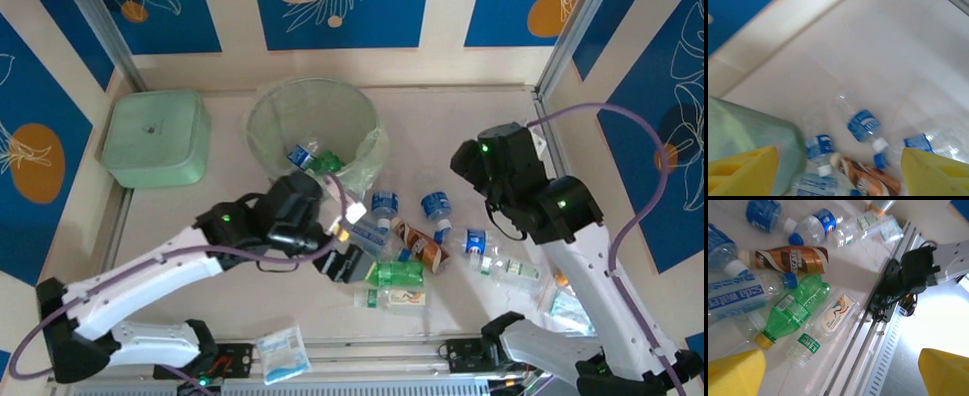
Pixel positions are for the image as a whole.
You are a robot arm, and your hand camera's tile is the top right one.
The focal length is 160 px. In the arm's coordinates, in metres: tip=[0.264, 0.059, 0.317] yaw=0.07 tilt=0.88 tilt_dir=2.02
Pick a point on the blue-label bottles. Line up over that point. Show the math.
Blue-label bottles: pixel (863, 124)
Where the gripper would land: (892, 154)
Offset right in the image ≈ -0.050 m
Offset up in the image ≈ 0.059 m
Image right, in the arm's axes = (cos(yaw), sin(yaw)) = (cos(0.07), sin(0.07)) = (0.998, 0.070)
Image up, in the arm's axes = (-sin(yaw), cos(yaw)) = (-0.070, 0.998)
Move = offset right × image right + offset up × image up = -0.050 × (0.998, 0.070) + 0.059 × (-0.070, 0.998) = (-0.054, 0.055) m
Goal = tip + move = (0.264, 0.059) + (-0.054, 0.055) = (0.210, 0.114) m
Length of the move = √((-0.054)² + 0.055²) = 0.077 m
Lined up before the move (within 0.02 m)? 0.077 ≥ 0.02, so no
